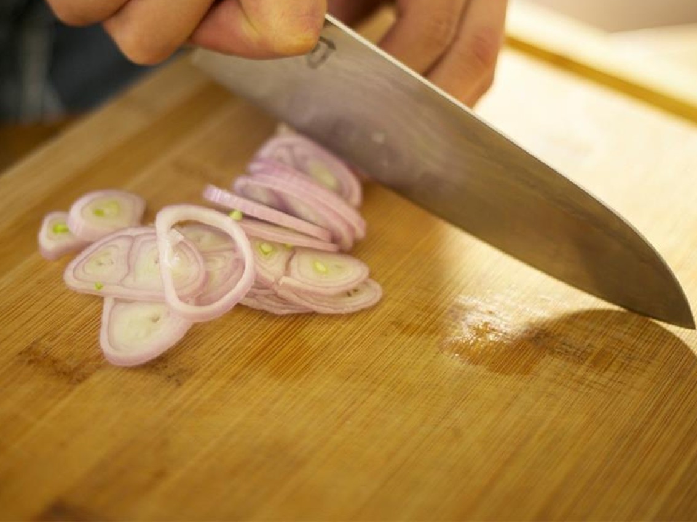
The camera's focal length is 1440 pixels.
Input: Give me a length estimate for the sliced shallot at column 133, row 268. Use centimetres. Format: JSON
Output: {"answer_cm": 4.6}
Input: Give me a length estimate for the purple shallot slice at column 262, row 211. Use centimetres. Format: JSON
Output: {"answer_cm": 4.7}
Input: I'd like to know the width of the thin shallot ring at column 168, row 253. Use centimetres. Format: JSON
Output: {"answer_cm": 3.1}
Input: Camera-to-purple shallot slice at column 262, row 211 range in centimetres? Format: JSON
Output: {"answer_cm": 49.7}
